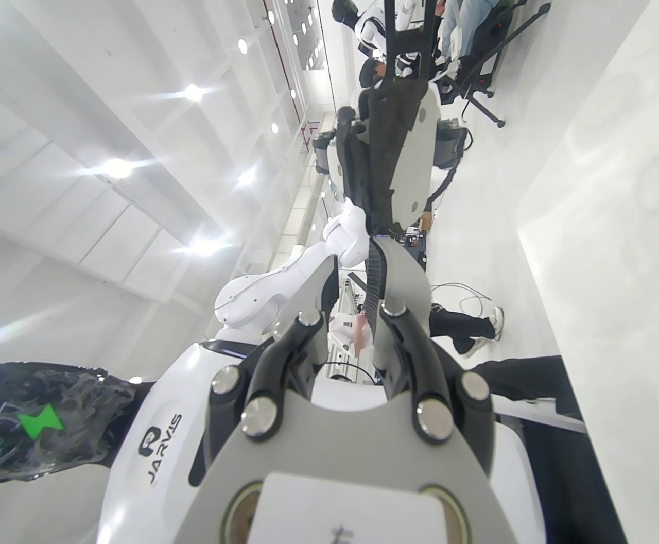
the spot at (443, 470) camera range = 0.05 m
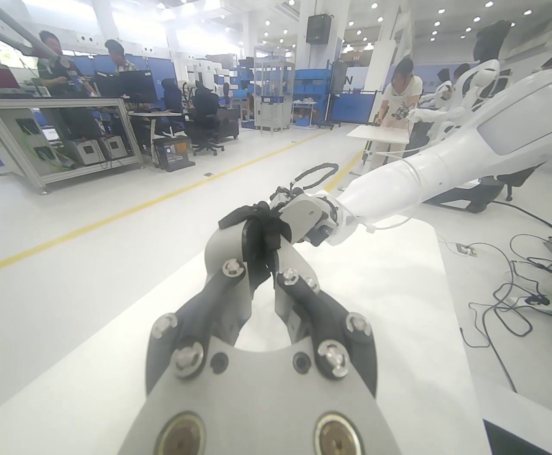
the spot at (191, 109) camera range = 3.35 m
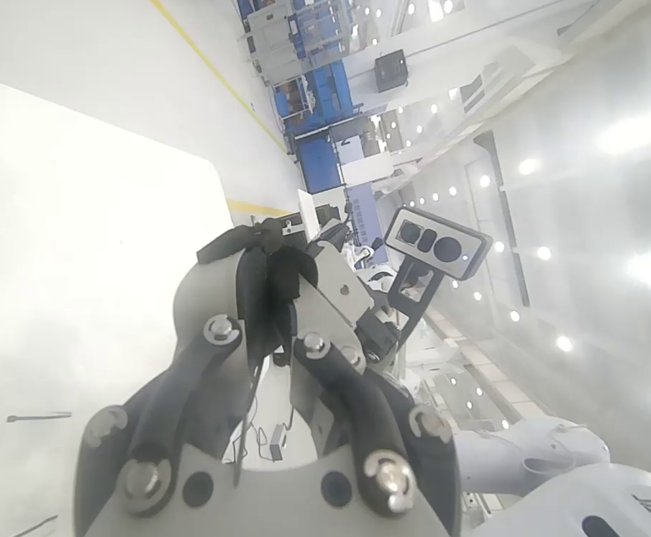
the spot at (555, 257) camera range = 5.47 m
